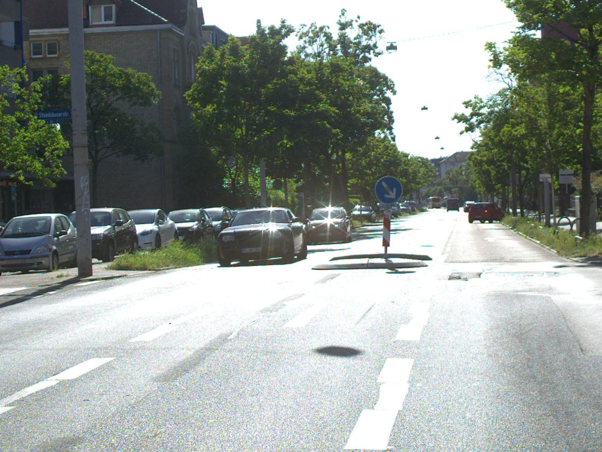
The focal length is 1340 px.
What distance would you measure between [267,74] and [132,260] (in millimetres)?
16862

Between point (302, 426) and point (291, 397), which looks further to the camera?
point (291, 397)

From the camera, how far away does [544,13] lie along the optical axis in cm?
3833

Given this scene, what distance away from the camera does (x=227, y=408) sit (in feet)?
32.5

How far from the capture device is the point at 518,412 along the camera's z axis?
31.8ft

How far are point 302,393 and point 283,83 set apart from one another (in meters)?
42.1

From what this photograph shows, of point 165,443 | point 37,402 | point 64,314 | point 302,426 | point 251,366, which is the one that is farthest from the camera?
point 64,314

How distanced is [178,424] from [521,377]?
360 cm

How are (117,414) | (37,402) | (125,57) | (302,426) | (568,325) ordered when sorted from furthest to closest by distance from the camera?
(125,57) > (568,325) > (37,402) > (117,414) > (302,426)

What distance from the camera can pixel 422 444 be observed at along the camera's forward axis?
329 inches

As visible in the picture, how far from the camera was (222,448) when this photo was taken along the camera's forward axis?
27.4 ft

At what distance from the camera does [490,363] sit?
40.6ft

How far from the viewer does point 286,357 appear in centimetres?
1271

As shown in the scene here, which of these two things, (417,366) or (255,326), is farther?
(255,326)

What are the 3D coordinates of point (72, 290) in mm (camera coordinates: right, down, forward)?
(-4210, 1174, 24571)

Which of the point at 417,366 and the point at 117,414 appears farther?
the point at 417,366

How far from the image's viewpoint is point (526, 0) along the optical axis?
124 feet

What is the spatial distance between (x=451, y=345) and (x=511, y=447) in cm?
535

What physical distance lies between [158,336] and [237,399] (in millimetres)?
4699

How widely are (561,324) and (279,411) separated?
6656 millimetres

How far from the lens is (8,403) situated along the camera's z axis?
403 inches

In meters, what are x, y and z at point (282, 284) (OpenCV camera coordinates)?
(-0.33, 1.02, 23.67)

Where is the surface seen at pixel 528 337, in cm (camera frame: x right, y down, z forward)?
(244, 118, 1443)
